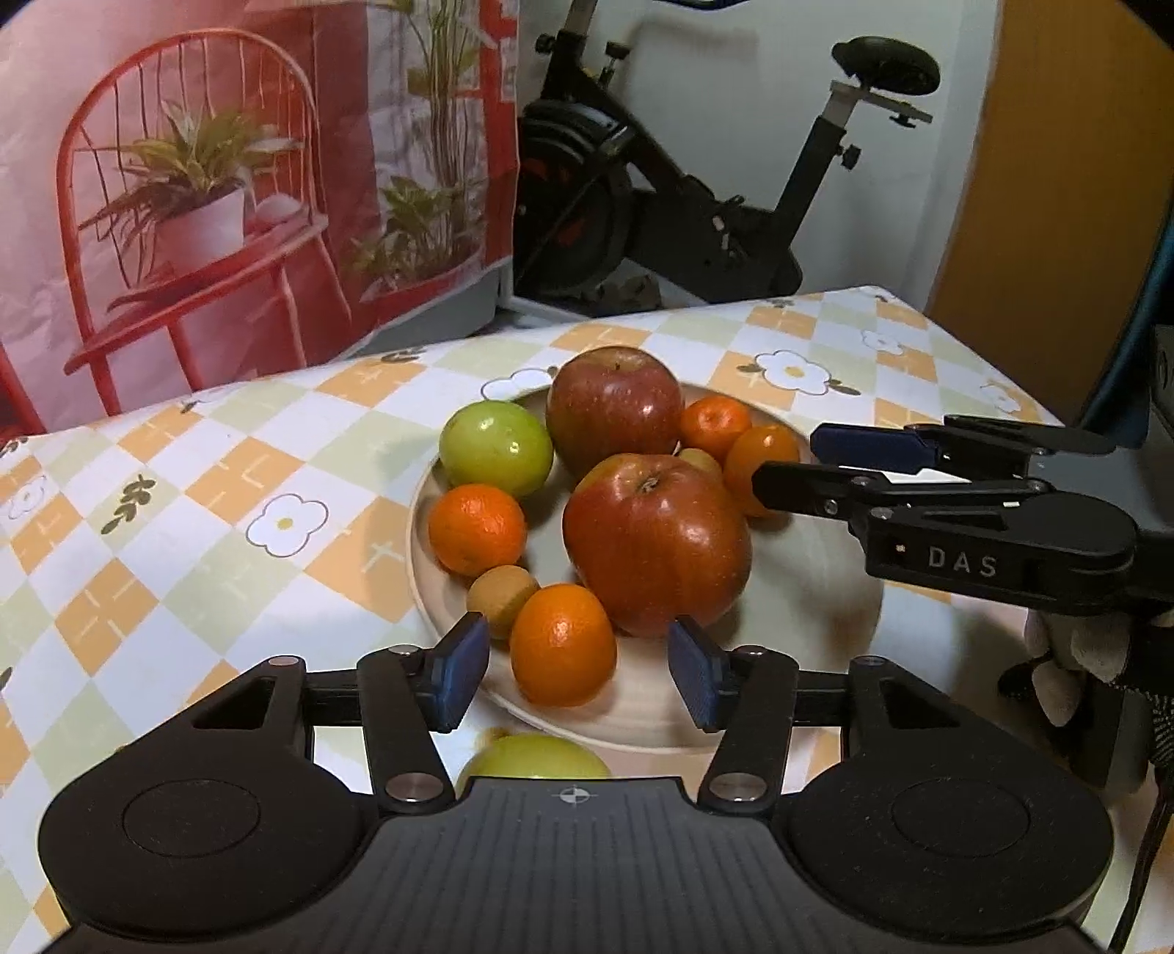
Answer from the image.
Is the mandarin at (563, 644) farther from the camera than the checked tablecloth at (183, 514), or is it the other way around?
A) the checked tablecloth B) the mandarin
A)
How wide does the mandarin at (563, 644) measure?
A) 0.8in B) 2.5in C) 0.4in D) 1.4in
D)
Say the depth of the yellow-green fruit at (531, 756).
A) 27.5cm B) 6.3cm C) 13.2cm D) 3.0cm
C)
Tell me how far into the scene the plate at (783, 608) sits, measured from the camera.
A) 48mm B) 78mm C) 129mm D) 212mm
D)
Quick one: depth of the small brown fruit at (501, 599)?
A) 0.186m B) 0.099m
A)
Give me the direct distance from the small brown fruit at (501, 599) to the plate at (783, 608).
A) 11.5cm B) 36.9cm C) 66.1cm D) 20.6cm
A)
